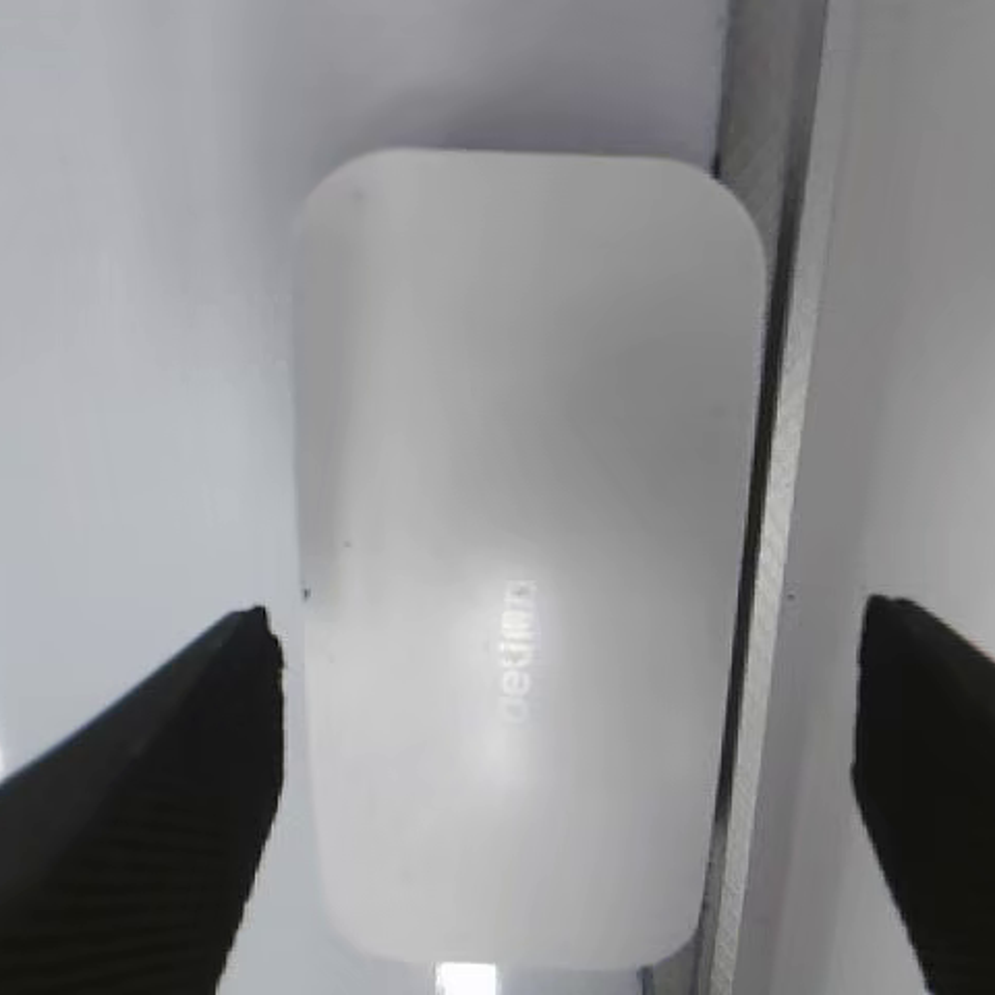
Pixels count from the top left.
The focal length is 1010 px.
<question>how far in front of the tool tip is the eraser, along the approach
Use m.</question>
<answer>~0.027 metres</answer>
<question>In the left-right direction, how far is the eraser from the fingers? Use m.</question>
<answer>0.005 metres to the left</answer>
